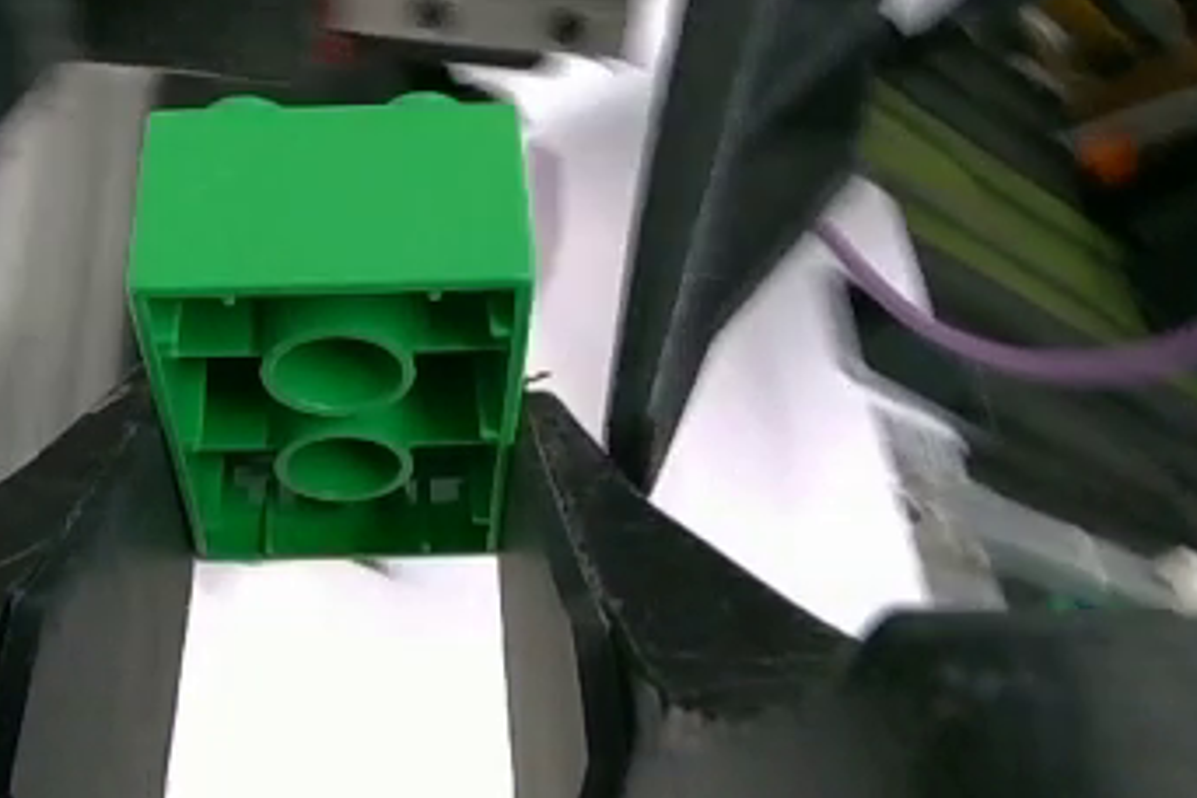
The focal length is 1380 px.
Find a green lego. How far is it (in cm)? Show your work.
Location: (327, 253)
Endpoints: (138, 331), (527, 323)
Span in pixels = √((527 - 138)² + (331 - 323)²) = 389 px
Actual span ≈ 3.2 cm
Distance from the camera = focal length × actual span / span in pixels = 1380 × 3.2 / 389 = 11.4 cm
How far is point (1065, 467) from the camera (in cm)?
306.4
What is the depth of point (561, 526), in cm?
10.0
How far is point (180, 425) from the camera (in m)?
0.127
